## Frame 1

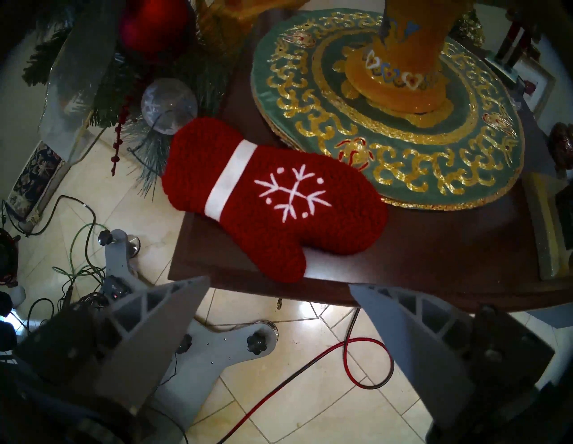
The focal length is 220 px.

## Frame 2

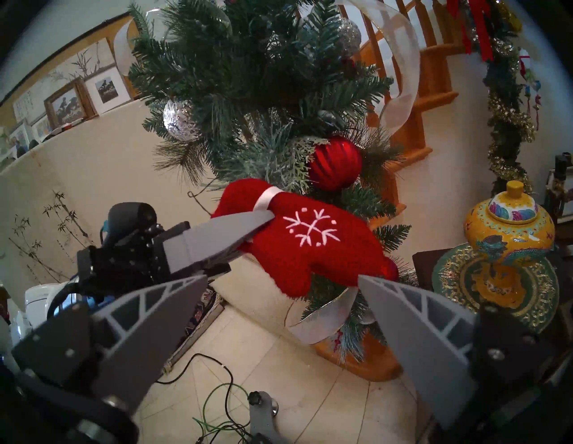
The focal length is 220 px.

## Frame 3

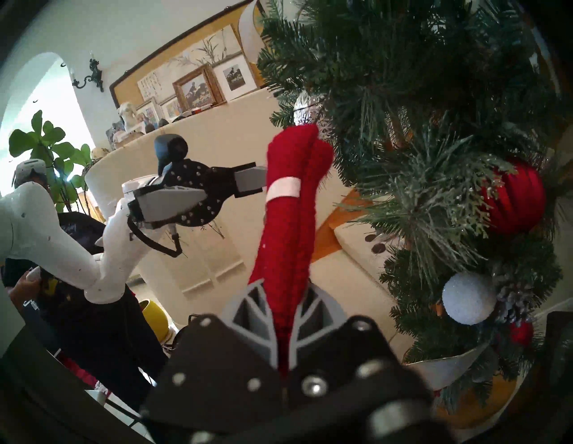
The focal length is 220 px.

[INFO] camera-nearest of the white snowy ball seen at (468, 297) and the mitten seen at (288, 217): the mitten
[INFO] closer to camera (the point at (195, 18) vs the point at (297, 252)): the point at (297, 252)
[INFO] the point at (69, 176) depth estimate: 1.779 meters
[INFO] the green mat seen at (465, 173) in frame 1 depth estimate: 0.132 meters
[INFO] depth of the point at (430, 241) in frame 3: 0.182 meters
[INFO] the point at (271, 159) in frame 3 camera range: 0.113 meters
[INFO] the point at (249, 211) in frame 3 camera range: 1.555 meters
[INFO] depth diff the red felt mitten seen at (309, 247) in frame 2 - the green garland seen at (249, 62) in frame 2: -0.157 meters
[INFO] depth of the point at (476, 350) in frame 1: 0.045 meters
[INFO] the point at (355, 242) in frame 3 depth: 1.439 meters
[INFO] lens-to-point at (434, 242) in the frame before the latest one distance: 1.019 meters
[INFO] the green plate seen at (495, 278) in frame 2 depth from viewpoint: 0.310 meters
